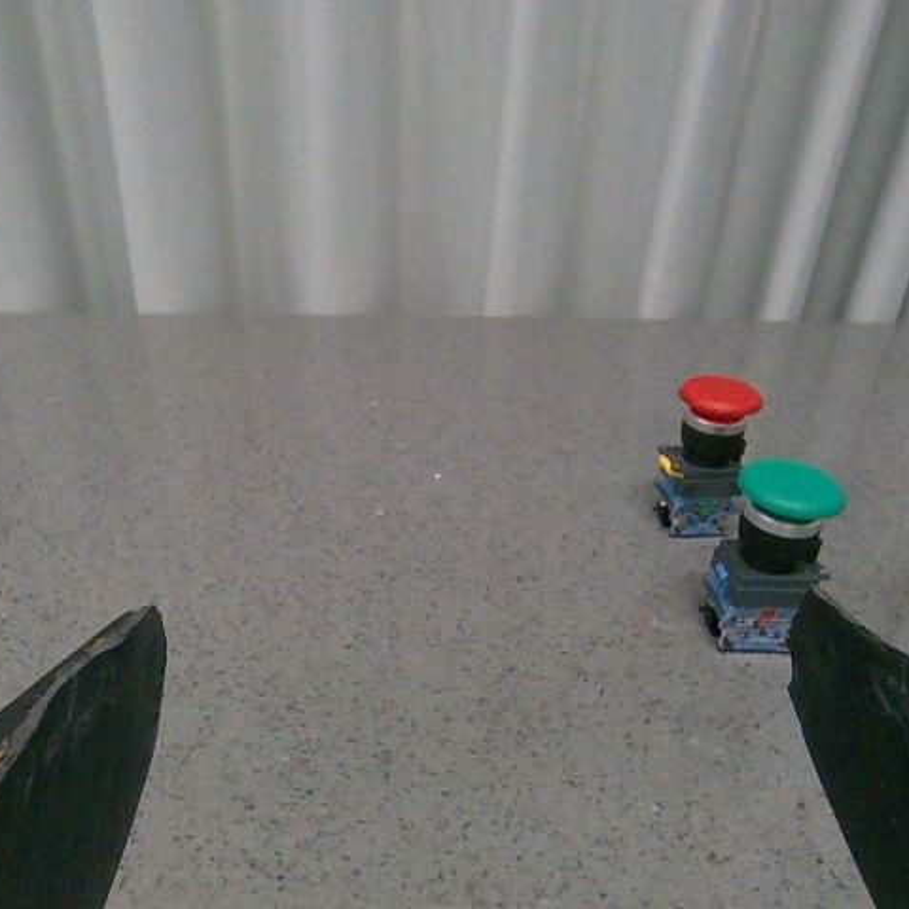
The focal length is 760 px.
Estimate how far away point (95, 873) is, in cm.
8.2
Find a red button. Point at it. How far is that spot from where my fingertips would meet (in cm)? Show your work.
Where the fingertips would meet: pixel (471, 603), depth ~ 10.2 cm
Red button: pixel (718, 398), depth ~ 35.1 cm
Forward = object depth - fingertip depth = 35.1 - 10.2 = 24.9 cm
Right of the fingertips ~ 14.1 cm
Down from the fingertips ~ -5.0 cm
Distance = sqrt(forward**2 + right**2 + down**2) = sqrt(24.9**2 + 14.1**2 + (-5.0)**2) = 29.0 cm
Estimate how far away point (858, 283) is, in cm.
68.0
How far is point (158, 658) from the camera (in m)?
0.10
